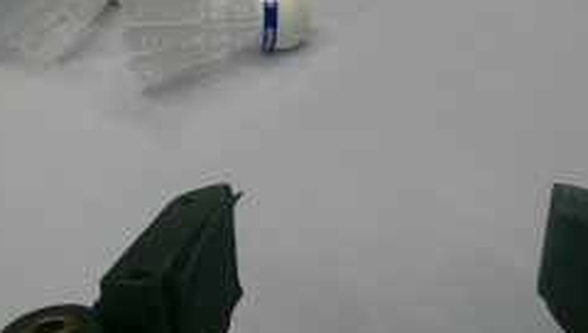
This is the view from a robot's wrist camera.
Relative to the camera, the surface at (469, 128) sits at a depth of 19.4 centimeters.
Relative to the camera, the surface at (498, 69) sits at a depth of 21.7 centimeters.
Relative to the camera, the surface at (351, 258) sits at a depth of 16.1 centimeters.
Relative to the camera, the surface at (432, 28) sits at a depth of 24.7 centimeters.
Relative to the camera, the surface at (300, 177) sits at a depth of 19.2 centimeters.
